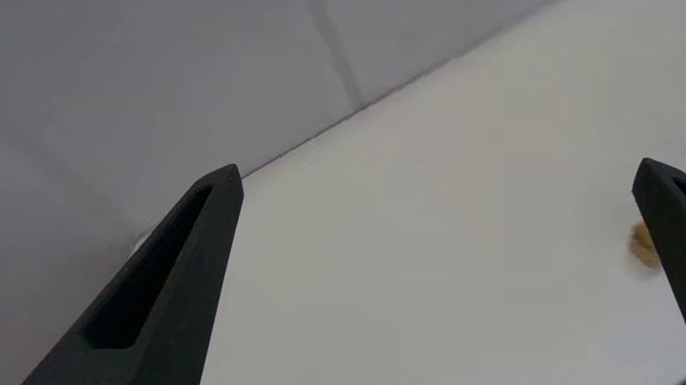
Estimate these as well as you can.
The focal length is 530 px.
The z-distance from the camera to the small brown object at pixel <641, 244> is 0.566 meters.
